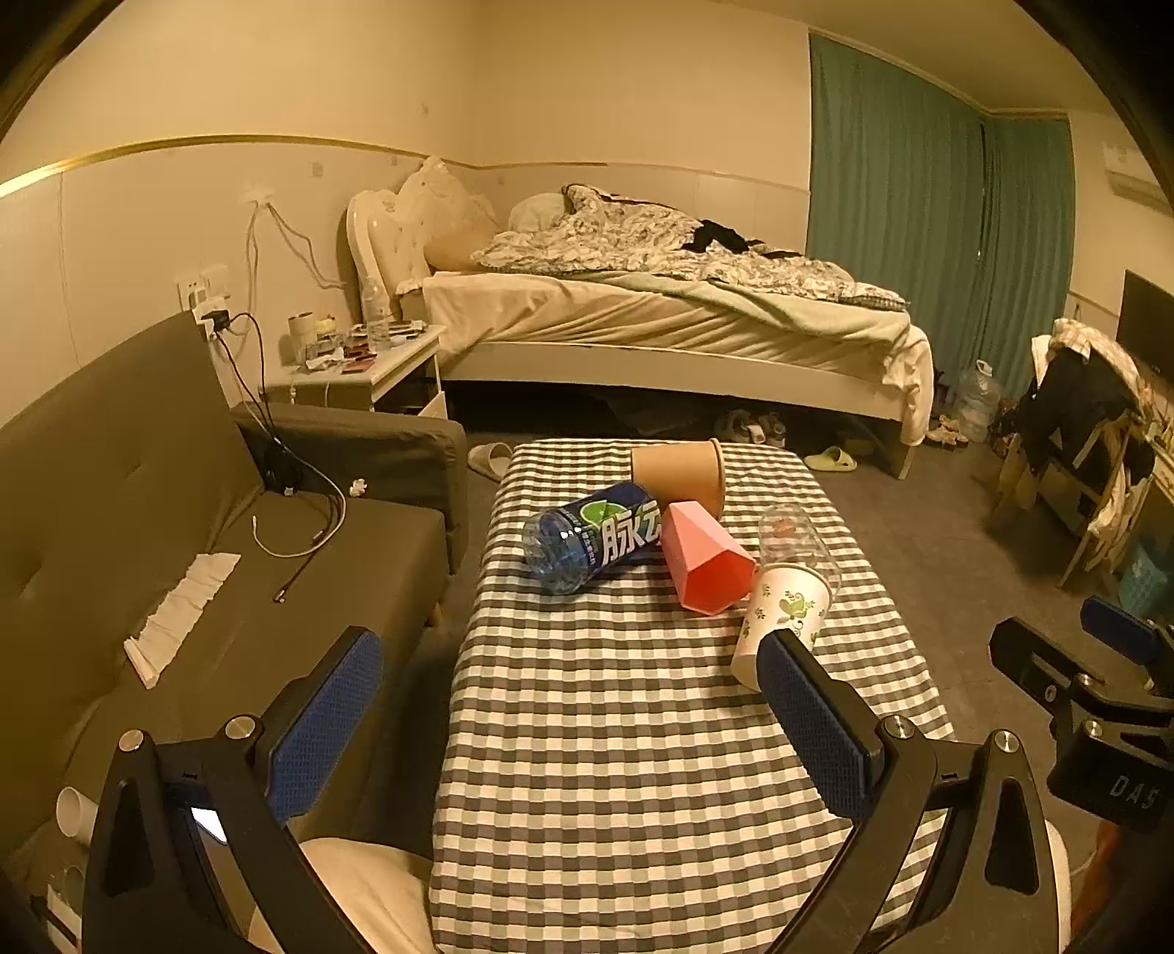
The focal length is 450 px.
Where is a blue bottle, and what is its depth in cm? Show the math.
Location: (596, 531)
Edges: (580, 499), (605, 567)
Apparent size = √((605 − 580)² + (567 − 499)²) = 72 px
Actual size ≈ 6.1 cm
Distance = focal length × actual size ÷ apparent size = 450 × 6.1 ÷ 72 = 38.1 cm
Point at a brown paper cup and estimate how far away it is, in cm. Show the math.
Location: (674, 472)
Edges: (638, 483), (724, 478)
Apparent size = √((724 − 638)² + (483 − 478)²) = 86 px
Actual size ≈ 8.4 cm
Distance = focal length × actual size ÷ apparent size = 450 × 8.4 ÷ 86 = 44.0 cm
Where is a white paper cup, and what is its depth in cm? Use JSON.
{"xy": [789, 597], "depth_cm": 29.7}
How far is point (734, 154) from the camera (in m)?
2.051
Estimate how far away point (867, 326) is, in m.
1.190
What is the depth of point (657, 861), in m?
0.203
